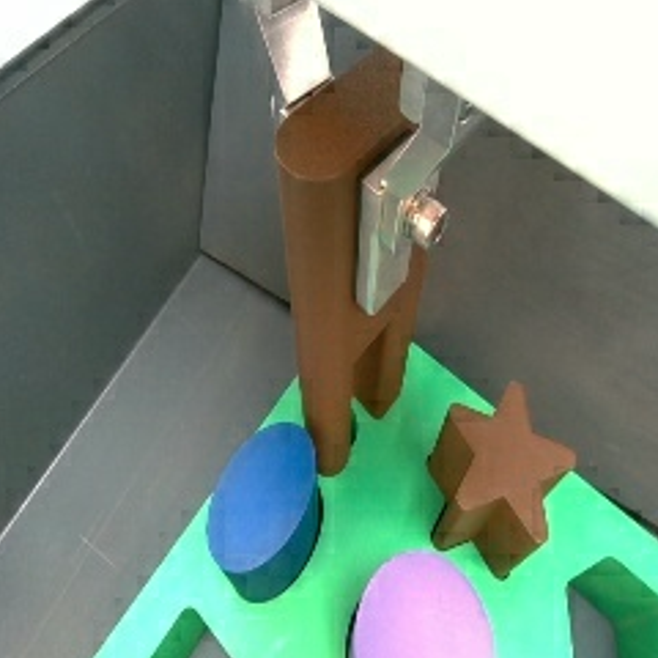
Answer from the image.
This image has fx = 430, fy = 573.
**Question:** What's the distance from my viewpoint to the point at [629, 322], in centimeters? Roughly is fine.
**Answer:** 25

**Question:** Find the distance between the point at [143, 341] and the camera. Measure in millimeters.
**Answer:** 323

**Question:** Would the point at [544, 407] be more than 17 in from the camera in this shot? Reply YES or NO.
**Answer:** NO

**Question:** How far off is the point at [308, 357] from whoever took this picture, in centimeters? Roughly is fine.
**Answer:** 15

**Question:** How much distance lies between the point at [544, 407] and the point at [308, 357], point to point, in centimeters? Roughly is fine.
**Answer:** 19

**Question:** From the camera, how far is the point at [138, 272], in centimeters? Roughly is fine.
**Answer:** 31

